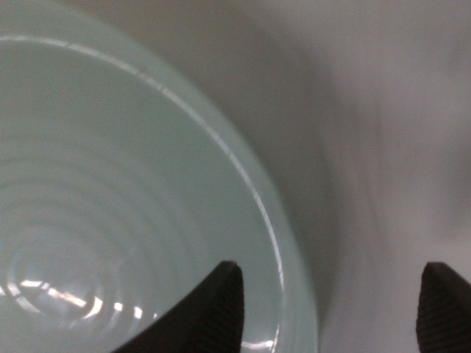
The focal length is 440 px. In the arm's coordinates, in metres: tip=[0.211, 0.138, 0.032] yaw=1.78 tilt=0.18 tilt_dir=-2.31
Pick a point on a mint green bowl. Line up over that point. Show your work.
Mint green bowl: pixel (135, 196)
Going straight down, the gripper lands at: (333, 258)
Error right in the picture ≈ -0.066 m
Error up in the picture ≈ 0.020 m
Picture right, in the arm's axes = (cos(yaw), sin(yaw)) = (cos(1.78), sin(1.78)) = (-0.208, 0.978)
Picture up, in the arm's axes = (-sin(yaw), cos(yaw)) = (-0.978, -0.208)
Move = error right * picture right + error up * picture up = -0.066 * (-0.208, 0.978) + 0.020 * (-0.978, -0.208) = (-0.006, -0.069) m
Goal = tip + move = (0.211, 0.138) + (-0.006, -0.069) = (0.205, 0.069) m
Distance to move = sqrt((-0.006)^2 + (-0.069)^2) = 0.069 m
Already lined up (within 0.02 m)? 0.069 >= 0.02, so no
